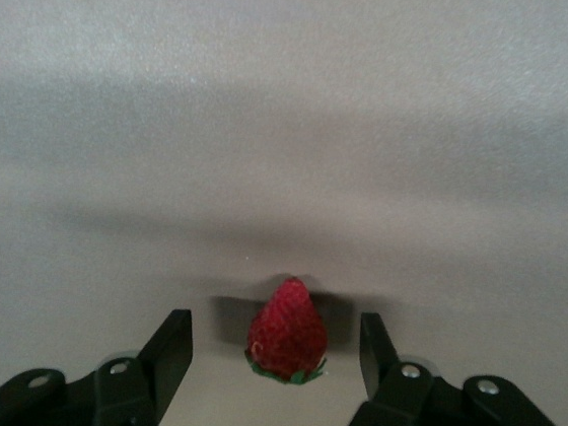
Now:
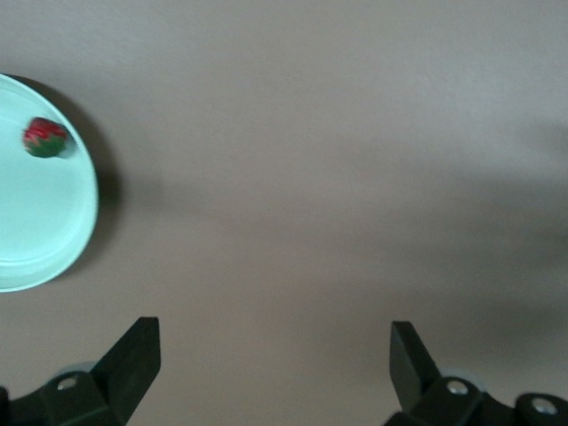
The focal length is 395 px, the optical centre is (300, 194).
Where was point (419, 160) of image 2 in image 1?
[478, 152]
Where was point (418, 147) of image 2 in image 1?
[472, 117]
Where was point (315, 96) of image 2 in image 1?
[180, 18]
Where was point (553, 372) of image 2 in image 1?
out of view
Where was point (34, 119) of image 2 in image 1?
out of view
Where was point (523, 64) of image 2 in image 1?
out of view
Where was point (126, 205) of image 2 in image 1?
out of view
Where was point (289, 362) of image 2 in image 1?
out of view
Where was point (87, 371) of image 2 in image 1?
on the gripper
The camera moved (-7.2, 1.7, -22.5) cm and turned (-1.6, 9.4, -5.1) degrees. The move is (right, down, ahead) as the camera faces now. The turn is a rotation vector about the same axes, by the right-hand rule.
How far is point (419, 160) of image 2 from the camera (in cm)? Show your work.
Match in image 1: (478, 152)
Lens distortion: small
Without the rotation = (478, 152) rotated by (1.6, -9.4, 5.1) degrees = (408, 156)
Disparity in x = 408 - 419 = -11 px
Pixels from centre = 408 - 300 = 108 px
Depth = (focal length · move right - pixels from centre · move ahead) / disparity = (395 · (-7.2) - 108 · (-22.5)) / (-11) = (-2844 - (-2430)) / (-11) = -414 / (-11) = 37.6 cm
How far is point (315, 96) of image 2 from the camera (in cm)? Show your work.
Match in image 1: (180, 18)
Lens distortion: small
Without the rotation = (180, 18) rotated by (1.6, -9.4, 5.1) degrees = (121, -21)
Disparity in x = 121 - 315 = -194 px
Pixels from centre = 121 - 300 = -179 px
Depth = (focal length · move right - pixels from centre · move ahead) / disparity = (395 · (-7.2) - (-179) · (-22.5)) / (-194) = (-2844 - 4027.5) / (-194) = -6871.5 / (-194) = 35.4 cm
